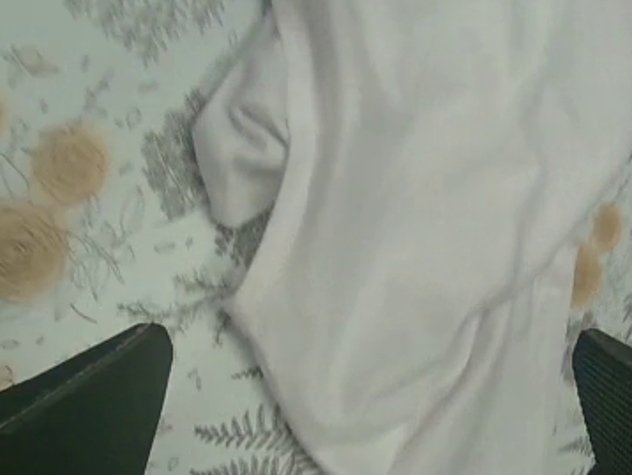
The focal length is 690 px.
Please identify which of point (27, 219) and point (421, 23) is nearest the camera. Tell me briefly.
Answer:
Point (27, 219) is closer.
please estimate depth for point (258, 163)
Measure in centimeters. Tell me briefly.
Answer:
Around 31.6 cm.
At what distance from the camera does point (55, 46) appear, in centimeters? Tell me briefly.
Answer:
Close to 28.9 cm.
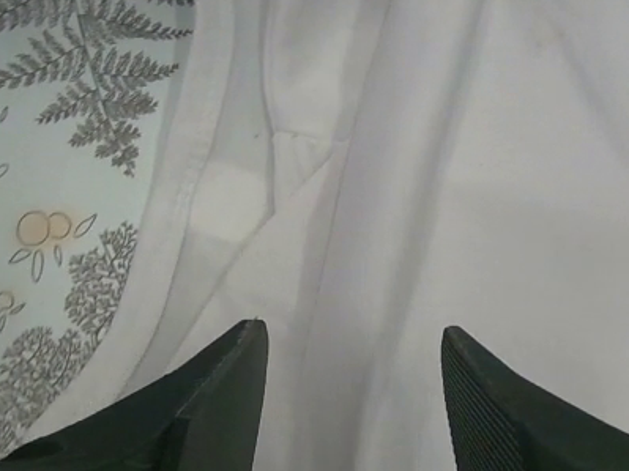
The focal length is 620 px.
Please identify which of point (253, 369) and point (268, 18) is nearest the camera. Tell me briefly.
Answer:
Point (253, 369) is closer.
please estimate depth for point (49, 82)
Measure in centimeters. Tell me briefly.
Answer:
Around 20.6 cm.
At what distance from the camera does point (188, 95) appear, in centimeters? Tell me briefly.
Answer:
Close to 21.4 cm.
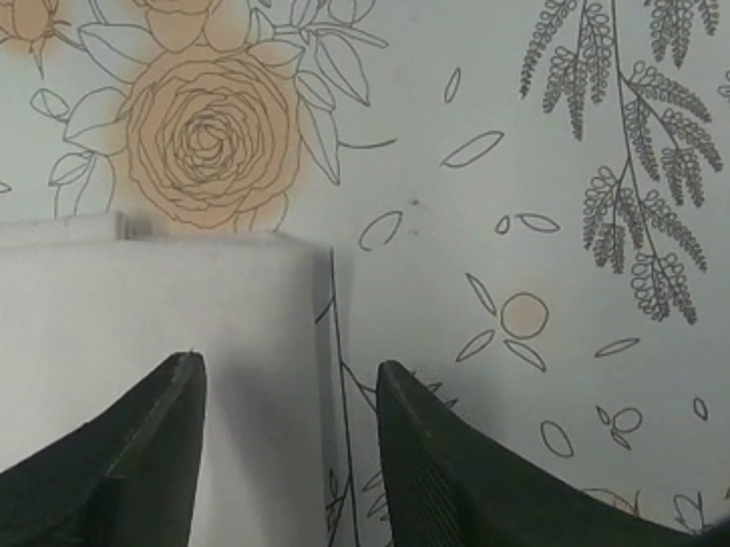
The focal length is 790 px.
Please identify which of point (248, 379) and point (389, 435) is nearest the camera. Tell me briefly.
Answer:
Point (389, 435) is closer.
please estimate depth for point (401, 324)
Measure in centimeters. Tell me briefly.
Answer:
Around 16.6 cm.
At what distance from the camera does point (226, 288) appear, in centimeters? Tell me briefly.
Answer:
Close to 16.4 cm.
